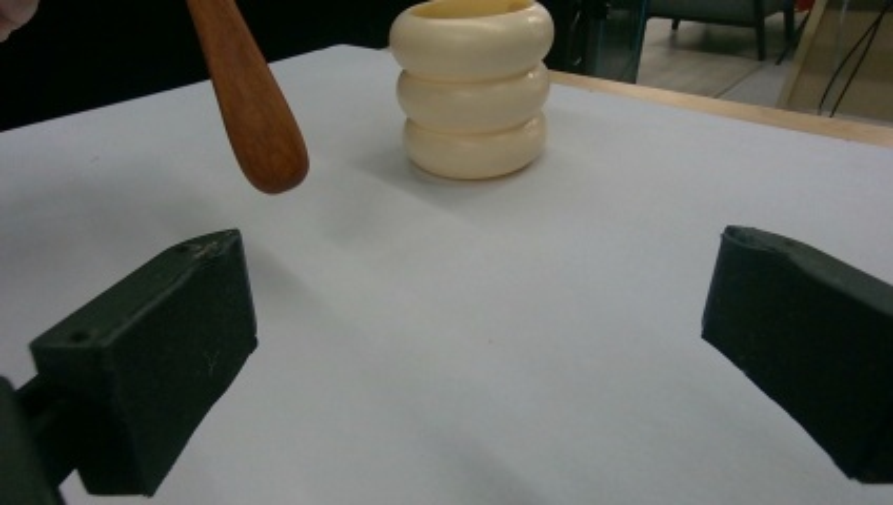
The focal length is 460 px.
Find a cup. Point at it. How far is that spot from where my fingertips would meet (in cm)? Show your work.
Where the fingertips would meet: pixel (481, 278), depth ≈ 11.2 cm
Cup: pixel (472, 87), depth ≈ 27.0 cm
Ahead = object depth - fingertip depth = 27.0 - 11.2 = 15.8 cm
Right of the fingertips ≈ 0.7 cm
Down from the fingertips ≈ -10.4 cm
Distance = √(ahead² + right² + down²) = √(15.8² + 0.7² + (-10.4)²) = 18.9 cm
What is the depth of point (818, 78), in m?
1.20
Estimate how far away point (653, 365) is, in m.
0.18
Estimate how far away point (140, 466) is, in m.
0.06
